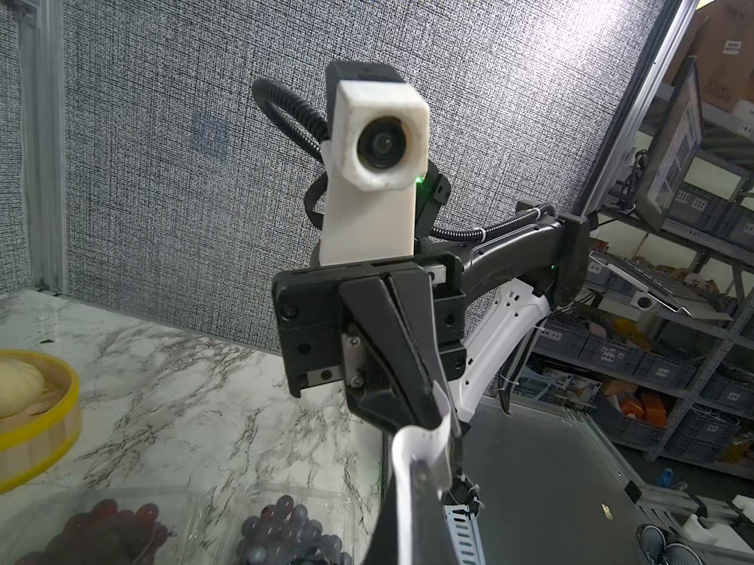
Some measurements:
Query: In which direction and by how much should the end effector translate sideways to align with the ribbed black hose at <311, 117>? No need to be exact.
Result: left 4 centimeters
Query: Fingertips to the red grape box at <89, 532>, what's the distance? No need to be exact.
Result: 34 centimeters
